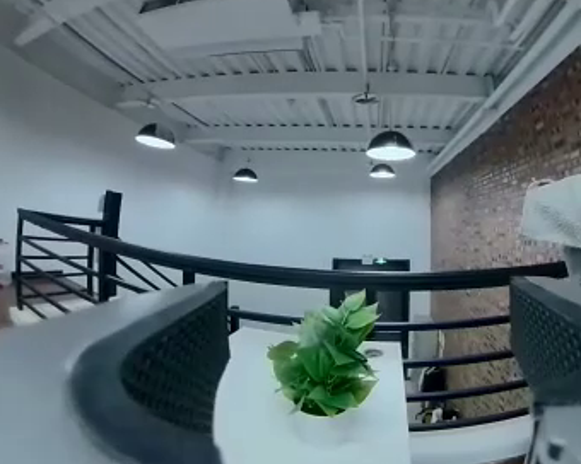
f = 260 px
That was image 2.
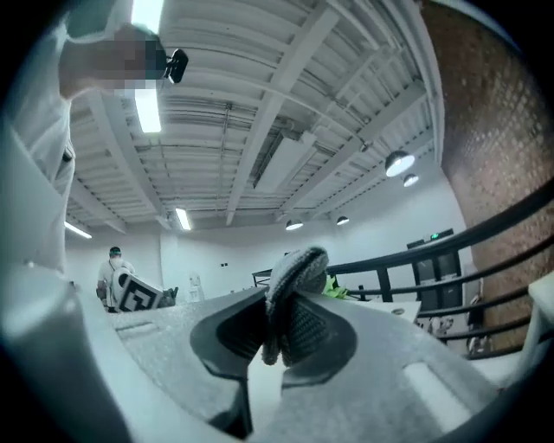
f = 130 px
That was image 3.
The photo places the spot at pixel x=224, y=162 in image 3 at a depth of 2.21 m.
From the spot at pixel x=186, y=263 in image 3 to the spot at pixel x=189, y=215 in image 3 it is 1.49 m.
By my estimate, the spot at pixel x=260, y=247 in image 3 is 4.68 m from the camera.
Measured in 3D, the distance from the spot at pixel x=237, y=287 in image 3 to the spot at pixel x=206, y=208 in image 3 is 2.68 m.
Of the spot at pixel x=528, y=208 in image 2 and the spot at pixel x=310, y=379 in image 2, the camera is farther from the spot at pixel x=310, y=379 in image 2.
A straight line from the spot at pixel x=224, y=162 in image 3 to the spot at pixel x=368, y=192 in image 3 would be 5.64 m long.
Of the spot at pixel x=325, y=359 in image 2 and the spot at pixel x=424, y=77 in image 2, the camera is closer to the spot at pixel x=325, y=359 in image 2.
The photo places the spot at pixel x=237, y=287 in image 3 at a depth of 3.90 m.
